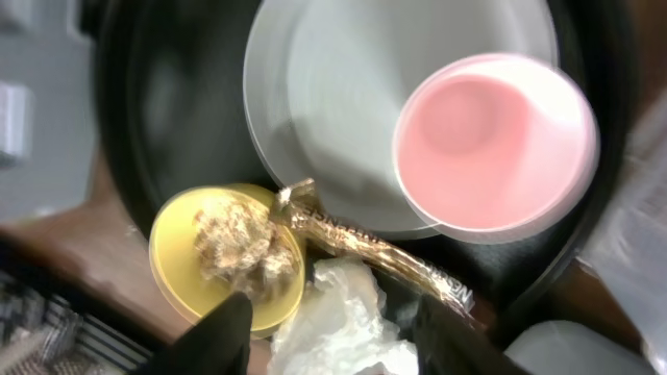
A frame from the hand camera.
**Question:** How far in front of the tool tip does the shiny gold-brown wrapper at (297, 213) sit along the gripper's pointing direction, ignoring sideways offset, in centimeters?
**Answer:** approximately 12.2 centimeters

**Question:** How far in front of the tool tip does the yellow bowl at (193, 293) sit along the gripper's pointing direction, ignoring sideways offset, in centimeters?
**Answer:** approximately 13.7 centimeters

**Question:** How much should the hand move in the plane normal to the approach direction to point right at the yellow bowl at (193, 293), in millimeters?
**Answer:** 111 millimeters left and 119 millimeters down

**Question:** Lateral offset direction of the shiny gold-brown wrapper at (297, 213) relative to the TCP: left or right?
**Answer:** left

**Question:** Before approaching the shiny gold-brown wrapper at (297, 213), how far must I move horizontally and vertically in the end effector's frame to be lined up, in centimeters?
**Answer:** 2.2 centimeters left and 3.6 centimeters down

